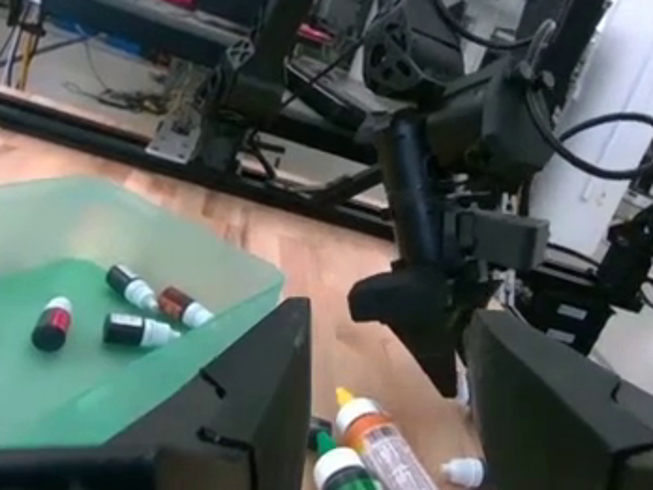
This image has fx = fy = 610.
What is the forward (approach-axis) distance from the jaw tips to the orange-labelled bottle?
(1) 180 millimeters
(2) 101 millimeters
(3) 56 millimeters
(1) 180 millimeters
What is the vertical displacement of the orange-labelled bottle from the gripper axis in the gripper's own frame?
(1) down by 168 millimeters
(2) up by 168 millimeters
(1) down by 168 millimeters
